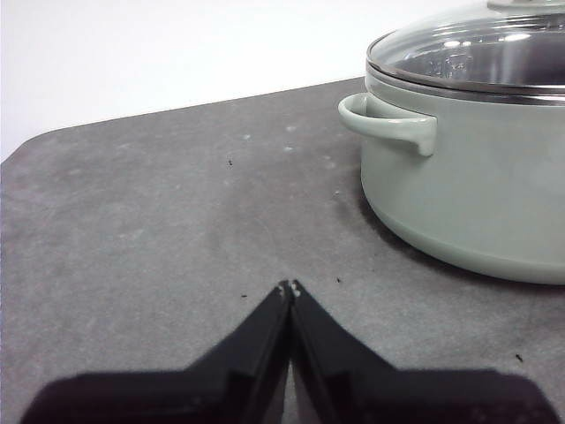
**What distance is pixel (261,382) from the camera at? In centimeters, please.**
8.1 centimetres

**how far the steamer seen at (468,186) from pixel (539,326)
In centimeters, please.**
10.0 centimetres

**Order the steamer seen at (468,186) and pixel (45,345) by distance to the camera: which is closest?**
the steamer seen at (468,186)

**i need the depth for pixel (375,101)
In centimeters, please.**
27.7 centimetres

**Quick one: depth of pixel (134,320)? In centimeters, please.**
29.9 centimetres

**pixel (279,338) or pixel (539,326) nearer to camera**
pixel (279,338)

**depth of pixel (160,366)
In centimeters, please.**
26.3 centimetres

